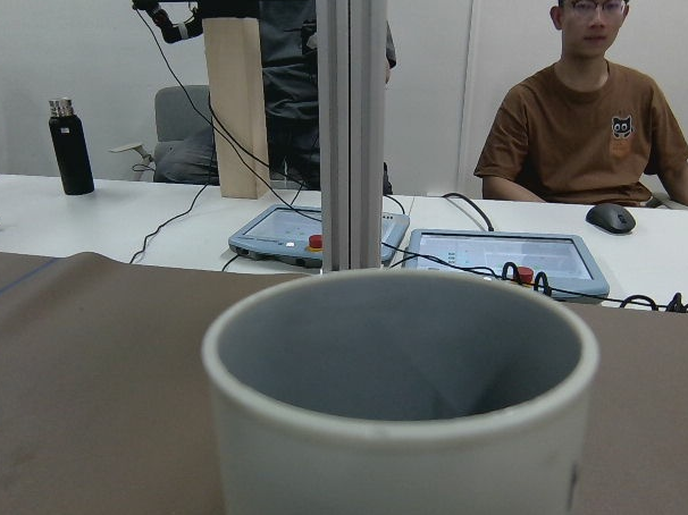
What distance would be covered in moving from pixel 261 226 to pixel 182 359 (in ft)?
1.779

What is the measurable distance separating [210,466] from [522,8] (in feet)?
7.475

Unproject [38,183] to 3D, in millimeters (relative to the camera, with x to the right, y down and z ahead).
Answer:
(-823, -200, 1419)

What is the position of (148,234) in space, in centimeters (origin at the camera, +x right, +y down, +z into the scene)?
(-39.2, -4.7, 105.6)

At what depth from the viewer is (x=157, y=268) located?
660mm

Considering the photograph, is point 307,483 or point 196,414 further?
point 196,414

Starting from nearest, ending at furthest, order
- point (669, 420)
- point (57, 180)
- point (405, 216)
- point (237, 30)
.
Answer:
point (669, 420), point (405, 216), point (237, 30), point (57, 180)

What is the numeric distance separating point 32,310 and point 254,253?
402mm

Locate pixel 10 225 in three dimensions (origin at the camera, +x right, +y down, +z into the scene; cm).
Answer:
(-70.4, -6.8, 111.4)

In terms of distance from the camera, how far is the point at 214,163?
1434mm

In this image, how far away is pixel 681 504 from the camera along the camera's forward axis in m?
0.328

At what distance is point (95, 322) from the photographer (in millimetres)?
541

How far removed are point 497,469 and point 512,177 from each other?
1560 millimetres

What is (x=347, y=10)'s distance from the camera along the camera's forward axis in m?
0.470

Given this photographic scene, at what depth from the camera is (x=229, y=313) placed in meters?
0.129

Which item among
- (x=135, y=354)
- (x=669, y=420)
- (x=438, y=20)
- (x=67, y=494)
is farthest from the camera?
(x=438, y=20)

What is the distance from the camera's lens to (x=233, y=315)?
0.129m

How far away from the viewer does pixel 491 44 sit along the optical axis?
7.271 ft

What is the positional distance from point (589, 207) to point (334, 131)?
2.854ft

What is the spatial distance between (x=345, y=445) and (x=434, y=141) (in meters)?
2.433

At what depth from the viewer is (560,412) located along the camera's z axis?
0.096m

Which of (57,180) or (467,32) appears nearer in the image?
(57,180)

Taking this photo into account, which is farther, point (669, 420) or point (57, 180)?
point (57, 180)
